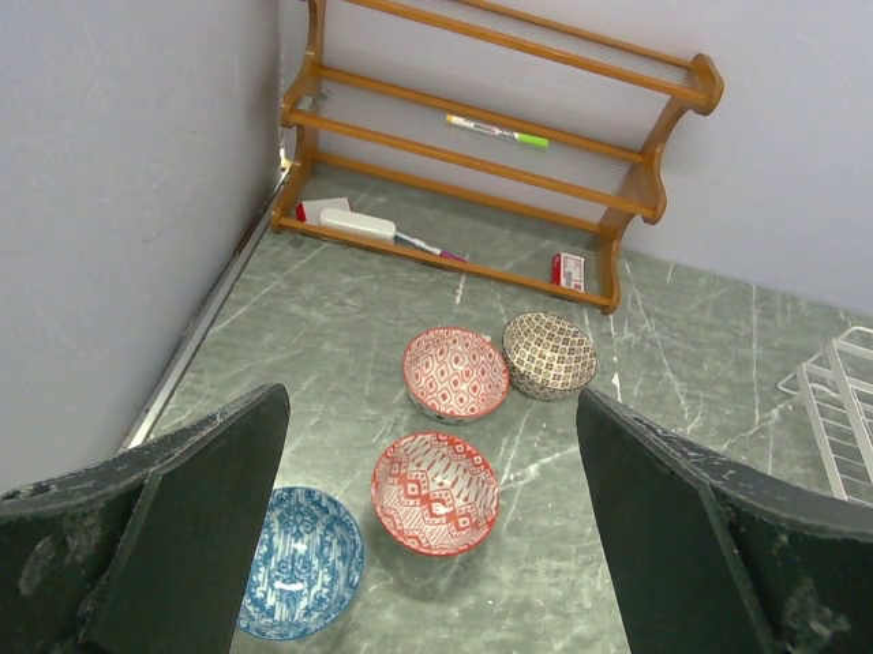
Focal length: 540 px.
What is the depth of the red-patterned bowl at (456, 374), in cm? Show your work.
Actual span: about 11.2 cm
Edges: (408, 389), (502, 357)
Span in pixels = sqrt((502 - 408)^2 + (389 - 357)^2) = 99 px
Distance from the camera = focal length * actual span / span in pixels = 540 * 11.2 / 99 = 61.1 cm
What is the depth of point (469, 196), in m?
0.852
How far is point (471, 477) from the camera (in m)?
0.525
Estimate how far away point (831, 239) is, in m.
0.821
